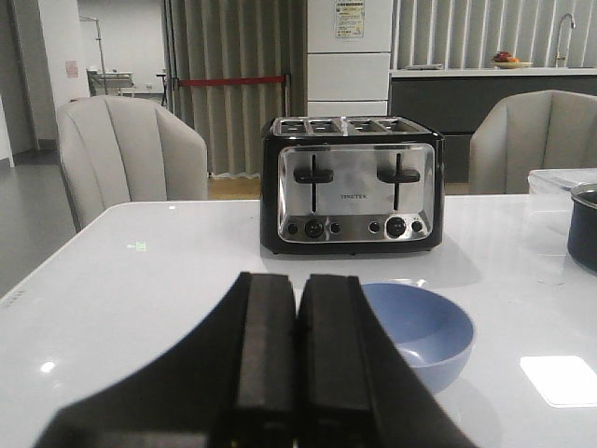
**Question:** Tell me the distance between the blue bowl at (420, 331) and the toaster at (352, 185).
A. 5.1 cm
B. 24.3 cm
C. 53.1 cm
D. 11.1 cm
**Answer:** B. 24.3 cm

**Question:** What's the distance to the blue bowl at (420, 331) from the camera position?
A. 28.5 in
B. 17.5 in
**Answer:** B. 17.5 in

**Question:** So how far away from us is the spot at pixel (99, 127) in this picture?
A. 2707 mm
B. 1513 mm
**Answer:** B. 1513 mm

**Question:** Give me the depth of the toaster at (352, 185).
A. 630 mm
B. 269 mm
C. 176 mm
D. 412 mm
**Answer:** A. 630 mm

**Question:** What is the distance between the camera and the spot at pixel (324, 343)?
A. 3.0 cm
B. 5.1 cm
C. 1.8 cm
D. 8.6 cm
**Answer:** D. 8.6 cm

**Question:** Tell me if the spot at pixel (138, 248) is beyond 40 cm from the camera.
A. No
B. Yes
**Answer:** B. Yes

